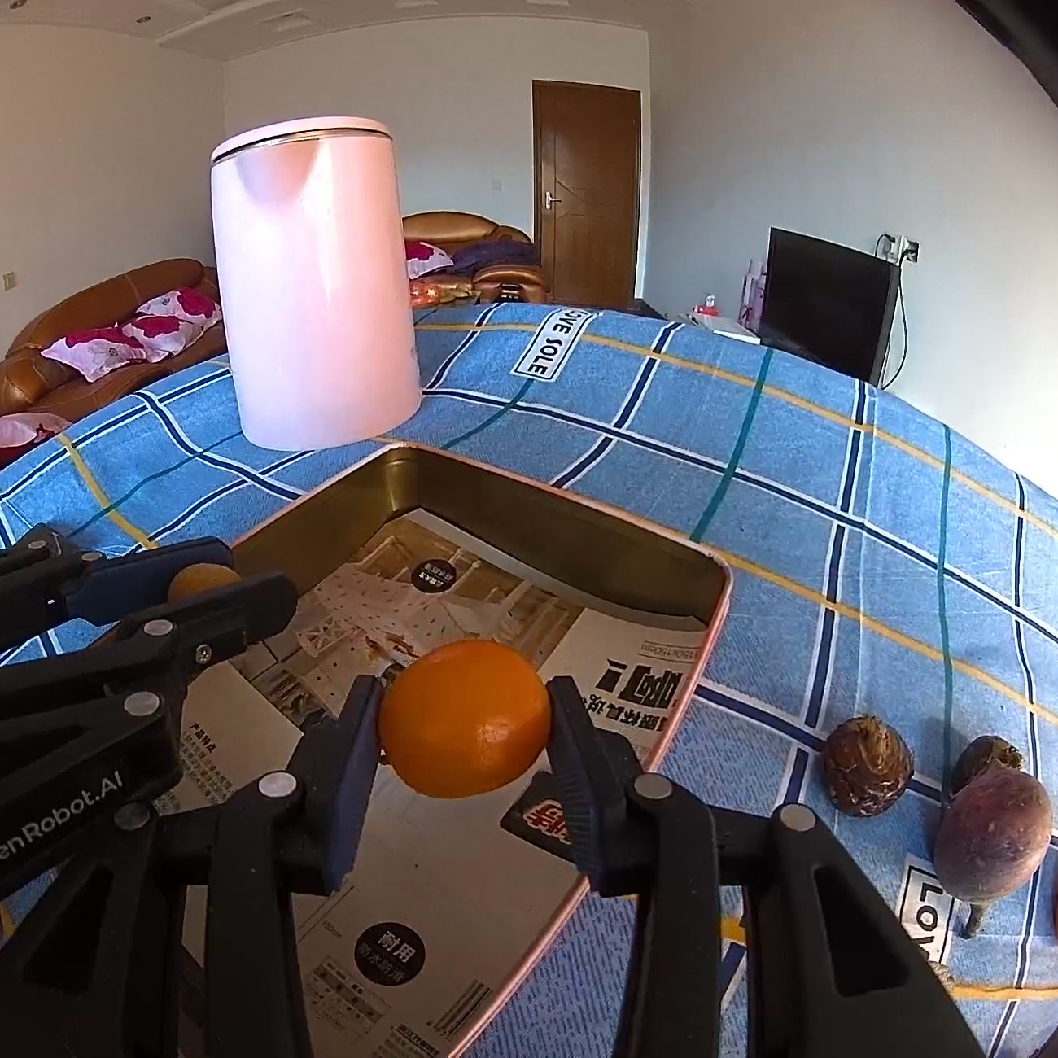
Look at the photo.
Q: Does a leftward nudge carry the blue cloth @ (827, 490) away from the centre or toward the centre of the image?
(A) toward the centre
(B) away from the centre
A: A
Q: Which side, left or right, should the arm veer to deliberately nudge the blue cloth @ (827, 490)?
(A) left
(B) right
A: B
